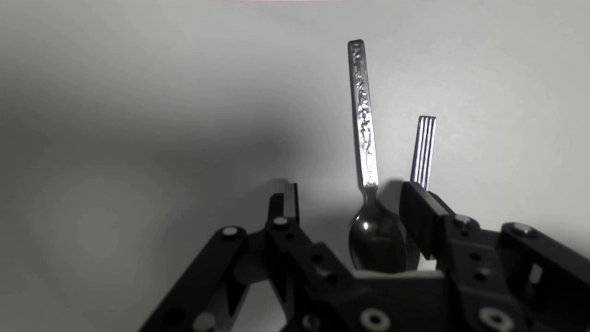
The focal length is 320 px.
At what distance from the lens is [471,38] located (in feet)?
0.537

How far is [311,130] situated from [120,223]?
0.386 ft

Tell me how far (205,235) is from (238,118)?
6.7 cm

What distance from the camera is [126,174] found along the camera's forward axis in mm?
173

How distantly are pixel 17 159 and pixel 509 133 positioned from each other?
0.875ft

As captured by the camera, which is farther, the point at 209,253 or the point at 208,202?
the point at 208,202

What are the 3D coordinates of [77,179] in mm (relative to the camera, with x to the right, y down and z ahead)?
(-117, 7, 174)

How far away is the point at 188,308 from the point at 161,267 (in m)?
0.108

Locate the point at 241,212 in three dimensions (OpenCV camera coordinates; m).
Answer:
(-0.027, 0.026, 0.174)

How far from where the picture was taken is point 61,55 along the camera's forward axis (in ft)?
0.552

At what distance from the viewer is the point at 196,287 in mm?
89

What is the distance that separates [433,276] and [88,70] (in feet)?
0.615

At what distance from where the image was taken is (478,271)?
0.282 ft

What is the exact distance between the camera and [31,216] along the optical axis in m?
0.176

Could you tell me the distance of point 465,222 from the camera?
0.385 ft

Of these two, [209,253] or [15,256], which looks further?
[15,256]

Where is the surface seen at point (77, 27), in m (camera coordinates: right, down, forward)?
(-0.113, -0.073, 0.167)

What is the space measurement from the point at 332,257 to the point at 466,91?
0.415 feet

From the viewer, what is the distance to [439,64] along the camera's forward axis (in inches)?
6.50

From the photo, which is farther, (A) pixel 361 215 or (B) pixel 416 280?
(A) pixel 361 215

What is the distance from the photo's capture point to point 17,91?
170mm
